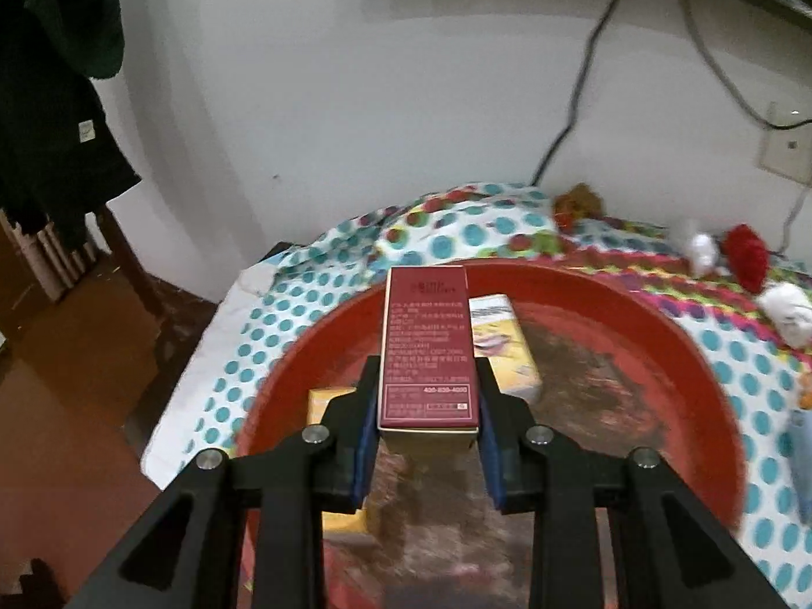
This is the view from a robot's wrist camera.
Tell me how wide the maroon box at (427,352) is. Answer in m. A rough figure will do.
Approximately 0.03m
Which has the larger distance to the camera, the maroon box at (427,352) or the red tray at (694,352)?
The red tray
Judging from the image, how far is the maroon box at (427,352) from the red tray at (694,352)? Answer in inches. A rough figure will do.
Approximately 9in
